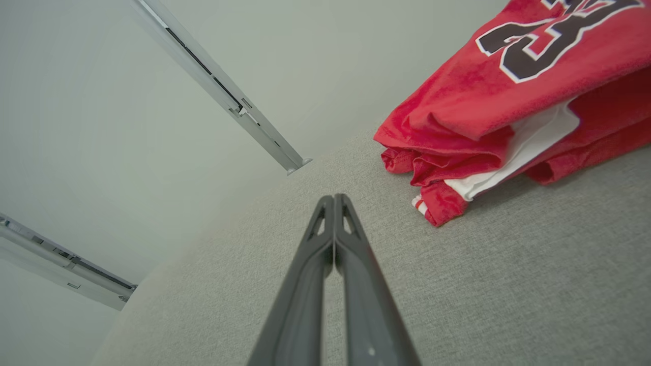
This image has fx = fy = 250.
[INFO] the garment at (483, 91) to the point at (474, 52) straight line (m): 0.046
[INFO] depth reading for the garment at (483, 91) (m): 0.204
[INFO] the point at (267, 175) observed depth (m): 0.878
